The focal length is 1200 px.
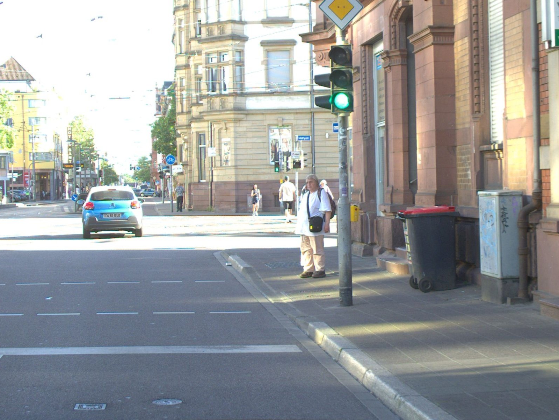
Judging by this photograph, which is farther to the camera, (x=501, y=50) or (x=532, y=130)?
(x=501, y=50)

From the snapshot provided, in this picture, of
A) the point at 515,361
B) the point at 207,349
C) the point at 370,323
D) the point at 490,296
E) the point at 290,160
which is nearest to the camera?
the point at 515,361

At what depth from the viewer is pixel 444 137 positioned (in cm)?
1684

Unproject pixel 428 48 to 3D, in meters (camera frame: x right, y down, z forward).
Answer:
(2.19, -2.35, 17.62)

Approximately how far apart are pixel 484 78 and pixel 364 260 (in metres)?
6.59

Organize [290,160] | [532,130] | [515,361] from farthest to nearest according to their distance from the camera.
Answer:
[290,160] → [532,130] → [515,361]

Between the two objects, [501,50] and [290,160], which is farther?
[290,160]

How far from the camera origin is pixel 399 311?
1410 cm

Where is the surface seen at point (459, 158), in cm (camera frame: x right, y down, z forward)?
(253, -73, 1686)

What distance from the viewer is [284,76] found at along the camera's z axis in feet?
213

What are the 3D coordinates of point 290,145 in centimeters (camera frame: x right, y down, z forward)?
(57, -348, 6524)

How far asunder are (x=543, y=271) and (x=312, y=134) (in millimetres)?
51732

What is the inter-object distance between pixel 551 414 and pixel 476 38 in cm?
928

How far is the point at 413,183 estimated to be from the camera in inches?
773

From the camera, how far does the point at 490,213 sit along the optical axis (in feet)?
46.4

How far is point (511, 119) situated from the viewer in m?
15.5

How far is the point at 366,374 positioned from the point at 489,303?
4885 mm

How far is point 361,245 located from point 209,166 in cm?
4711

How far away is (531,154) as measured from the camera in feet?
45.6

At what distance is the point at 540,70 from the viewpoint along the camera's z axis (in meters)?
13.5

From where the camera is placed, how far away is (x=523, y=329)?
1174cm

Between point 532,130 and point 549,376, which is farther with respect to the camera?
point 532,130

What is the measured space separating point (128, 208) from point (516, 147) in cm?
2011
